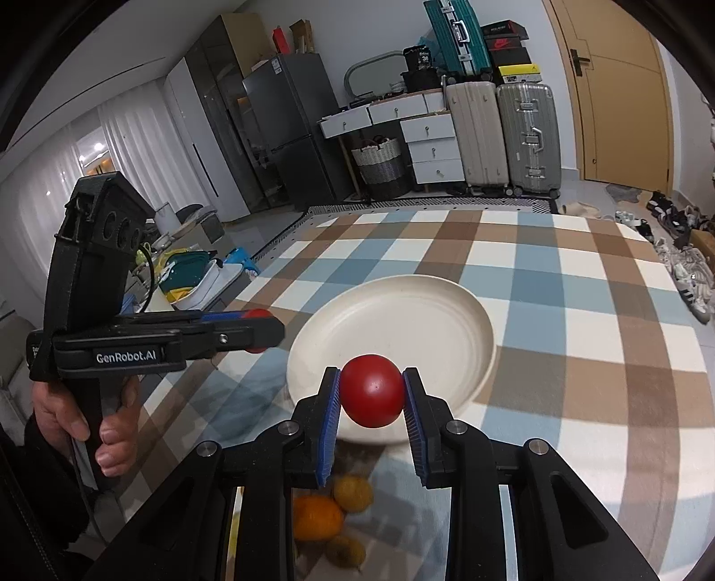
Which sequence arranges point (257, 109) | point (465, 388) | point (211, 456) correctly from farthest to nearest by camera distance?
point (257, 109), point (465, 388), point (211, 456)

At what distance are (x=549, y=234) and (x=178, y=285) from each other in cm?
95.3

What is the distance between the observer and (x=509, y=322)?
253 mm

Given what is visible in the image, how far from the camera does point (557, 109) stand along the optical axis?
120.2 cm

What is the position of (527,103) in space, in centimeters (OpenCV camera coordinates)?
(86.3, -113.6, 100.6)

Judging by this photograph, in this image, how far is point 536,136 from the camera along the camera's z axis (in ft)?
3.646

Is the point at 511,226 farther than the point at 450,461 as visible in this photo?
Yes

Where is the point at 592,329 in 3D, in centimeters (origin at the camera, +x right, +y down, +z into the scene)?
(22.2, 2.0, 20.8)

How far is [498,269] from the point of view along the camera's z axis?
12.55 inches

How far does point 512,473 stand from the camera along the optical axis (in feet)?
0.198

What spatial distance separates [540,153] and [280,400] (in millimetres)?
1728

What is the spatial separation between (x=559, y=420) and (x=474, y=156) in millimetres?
1714

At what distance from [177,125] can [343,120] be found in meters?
2.520

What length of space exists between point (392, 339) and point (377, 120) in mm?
1787

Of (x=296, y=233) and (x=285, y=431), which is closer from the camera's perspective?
(x=285, y=431)

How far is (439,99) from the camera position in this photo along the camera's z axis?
1.290 metres

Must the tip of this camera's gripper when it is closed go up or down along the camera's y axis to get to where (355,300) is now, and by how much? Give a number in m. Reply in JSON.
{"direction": "up", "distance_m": 0.047}

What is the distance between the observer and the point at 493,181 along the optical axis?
148.7cm

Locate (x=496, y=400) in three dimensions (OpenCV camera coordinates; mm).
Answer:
(102, 73, 197)

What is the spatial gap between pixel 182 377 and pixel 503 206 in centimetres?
165.0

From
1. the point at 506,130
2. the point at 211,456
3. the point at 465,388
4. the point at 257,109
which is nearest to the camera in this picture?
the point at 211,456

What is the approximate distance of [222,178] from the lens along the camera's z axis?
2.610 meters

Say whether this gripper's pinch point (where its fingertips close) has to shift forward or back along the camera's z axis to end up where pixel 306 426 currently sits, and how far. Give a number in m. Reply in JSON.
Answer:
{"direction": "back", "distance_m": 0.048}

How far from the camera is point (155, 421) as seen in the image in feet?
0.901

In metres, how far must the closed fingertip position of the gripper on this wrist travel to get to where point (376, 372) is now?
0.022

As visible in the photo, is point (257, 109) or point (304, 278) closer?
point (304, 278)

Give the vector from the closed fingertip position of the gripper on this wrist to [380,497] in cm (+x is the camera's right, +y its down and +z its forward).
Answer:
(0.6, 10.0, 3.6)
